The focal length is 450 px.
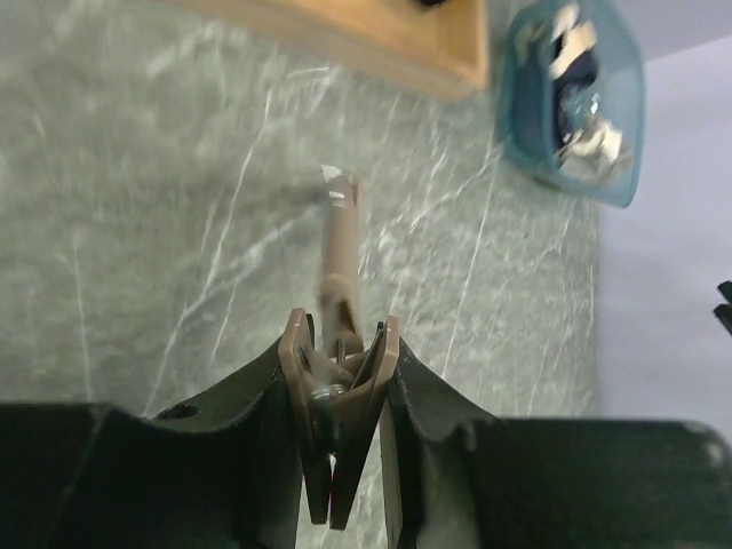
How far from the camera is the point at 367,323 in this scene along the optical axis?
15.80 inches

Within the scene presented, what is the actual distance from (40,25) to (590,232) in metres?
0.798

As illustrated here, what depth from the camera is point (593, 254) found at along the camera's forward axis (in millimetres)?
797

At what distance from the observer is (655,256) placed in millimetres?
813

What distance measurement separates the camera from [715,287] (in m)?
0.749

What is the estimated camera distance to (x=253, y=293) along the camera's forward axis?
0.322 meters

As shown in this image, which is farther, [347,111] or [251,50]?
[347,111]

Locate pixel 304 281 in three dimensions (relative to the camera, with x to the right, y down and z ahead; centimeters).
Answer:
(-4.7, 0.4, 35.3)

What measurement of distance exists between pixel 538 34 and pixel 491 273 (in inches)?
11.49

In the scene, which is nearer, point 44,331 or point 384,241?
point 44,331

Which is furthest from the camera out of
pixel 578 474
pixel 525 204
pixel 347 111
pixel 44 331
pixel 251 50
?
pixel 525 204

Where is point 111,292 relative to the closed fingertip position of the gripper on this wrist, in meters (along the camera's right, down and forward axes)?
(-0.140, -0.009, 0.108)

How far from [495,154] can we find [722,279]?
49.9 centimetres

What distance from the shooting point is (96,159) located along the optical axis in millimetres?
252

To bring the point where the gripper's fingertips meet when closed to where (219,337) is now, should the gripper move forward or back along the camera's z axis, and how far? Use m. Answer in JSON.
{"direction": "forward", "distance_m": 0.154}

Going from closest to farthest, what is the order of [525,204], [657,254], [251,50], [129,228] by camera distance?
1. [129,228]
2. [251,50]
3. [525,204]
4. [657,254]

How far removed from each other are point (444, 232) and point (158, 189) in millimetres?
298

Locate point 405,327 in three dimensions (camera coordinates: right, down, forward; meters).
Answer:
(0.040, 0.049, 0.436)

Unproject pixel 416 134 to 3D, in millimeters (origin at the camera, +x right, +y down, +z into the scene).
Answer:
(53, -144, 451)

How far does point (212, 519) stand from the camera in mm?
60

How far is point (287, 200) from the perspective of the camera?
1.124 feet

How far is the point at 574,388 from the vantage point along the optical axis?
0.734 m

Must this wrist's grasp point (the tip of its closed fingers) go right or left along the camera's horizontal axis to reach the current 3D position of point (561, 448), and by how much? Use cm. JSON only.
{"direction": "right", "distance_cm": 2.0}

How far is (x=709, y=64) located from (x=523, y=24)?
0.474m

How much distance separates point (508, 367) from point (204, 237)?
0.431 meters

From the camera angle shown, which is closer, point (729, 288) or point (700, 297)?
point (729, 288)

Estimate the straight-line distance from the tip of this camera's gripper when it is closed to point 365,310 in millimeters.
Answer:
250
